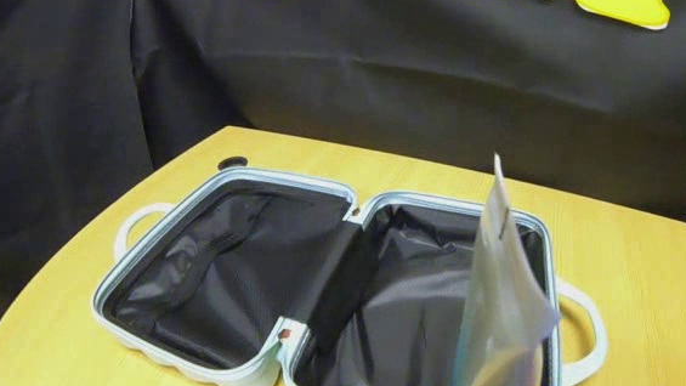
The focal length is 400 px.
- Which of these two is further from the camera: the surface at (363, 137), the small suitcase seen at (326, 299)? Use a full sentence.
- Out of the surface at (363, 137) and the small suitcase seen at (326, 299), the one further from the camera is the surface at (363, 137).
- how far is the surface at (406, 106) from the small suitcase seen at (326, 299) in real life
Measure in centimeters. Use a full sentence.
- Measured point to point, the small suitcase seen at (326, 299) and the surface at (406, 106) are 41.2 cm apart.
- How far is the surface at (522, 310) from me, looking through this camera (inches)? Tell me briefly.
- The depth of the surface at (522, 310) is 2.9 in.
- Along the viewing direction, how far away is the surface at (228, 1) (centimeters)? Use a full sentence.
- The camera is separated from the surface at (228, 1) by 66.2 cm.
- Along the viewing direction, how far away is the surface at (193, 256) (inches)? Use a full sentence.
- From the viewpoint of this photo, the surface at (193, 256) is 16.7 in away.
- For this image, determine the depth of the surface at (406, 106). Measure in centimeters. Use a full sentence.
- Relative to the camera, the surface at (406, 106) sits at a depth of 62.7 cm.
